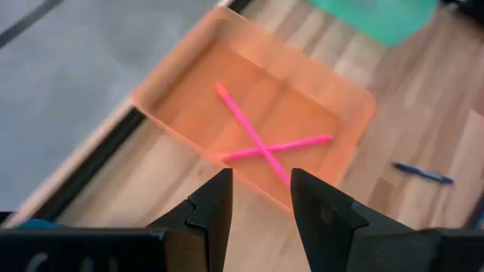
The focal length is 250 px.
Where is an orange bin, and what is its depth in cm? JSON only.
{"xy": [299, 102], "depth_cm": 38.2}
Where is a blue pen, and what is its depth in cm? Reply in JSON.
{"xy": [442, 180], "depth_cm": 35.6}
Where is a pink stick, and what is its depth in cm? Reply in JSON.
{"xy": [243, 120], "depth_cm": 35.9}
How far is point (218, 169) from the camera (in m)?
0.337
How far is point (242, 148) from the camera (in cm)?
34.9
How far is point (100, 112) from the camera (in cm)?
127.8
